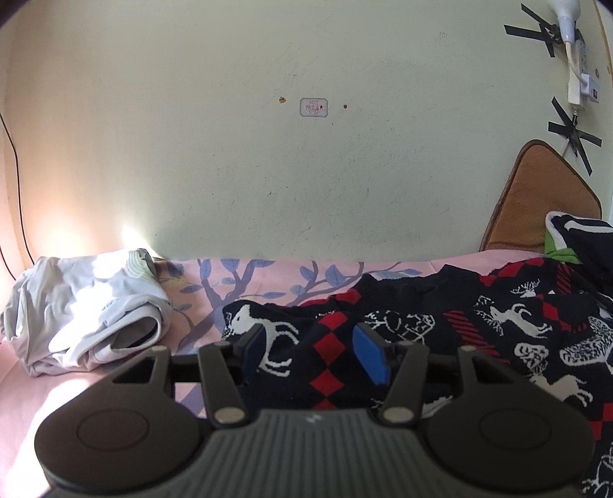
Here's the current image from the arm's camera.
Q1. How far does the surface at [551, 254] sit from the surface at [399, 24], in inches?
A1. I'd say 16.7in.

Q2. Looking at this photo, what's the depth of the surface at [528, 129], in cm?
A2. It's about 33.6cm away.

